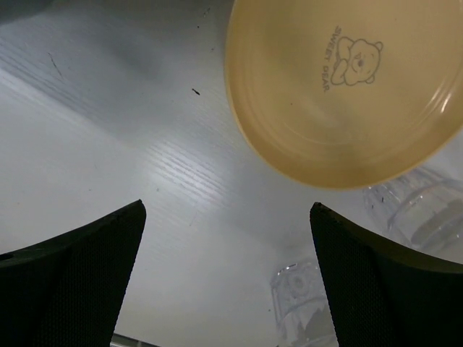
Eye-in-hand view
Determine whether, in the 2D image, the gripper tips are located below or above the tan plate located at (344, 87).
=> below
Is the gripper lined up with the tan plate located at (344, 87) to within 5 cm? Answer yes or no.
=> no
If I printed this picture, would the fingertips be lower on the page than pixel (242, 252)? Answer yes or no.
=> no
